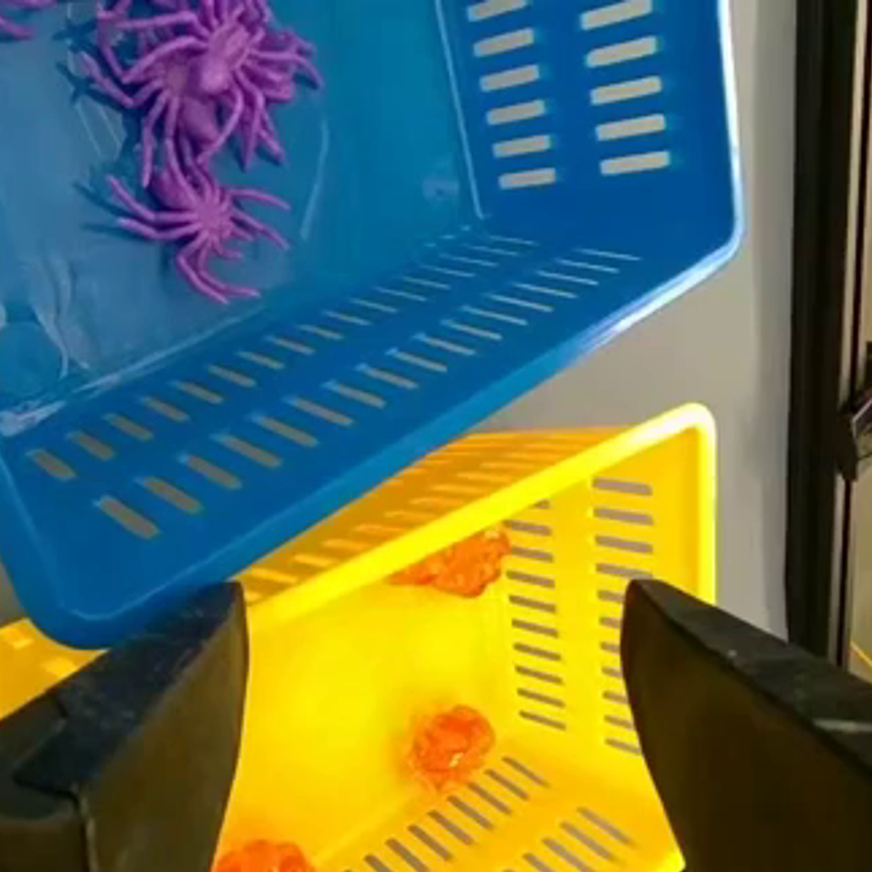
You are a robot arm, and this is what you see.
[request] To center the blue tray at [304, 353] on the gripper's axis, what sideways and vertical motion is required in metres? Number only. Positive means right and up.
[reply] [-0.019, 0.022]
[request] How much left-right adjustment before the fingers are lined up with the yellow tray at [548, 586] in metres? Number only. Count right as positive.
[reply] 0.038
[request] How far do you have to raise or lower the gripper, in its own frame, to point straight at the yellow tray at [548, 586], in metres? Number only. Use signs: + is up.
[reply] -0.044
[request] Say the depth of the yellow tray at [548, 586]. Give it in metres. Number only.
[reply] 0.217
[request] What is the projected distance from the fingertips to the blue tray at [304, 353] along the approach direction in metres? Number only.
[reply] 0.060
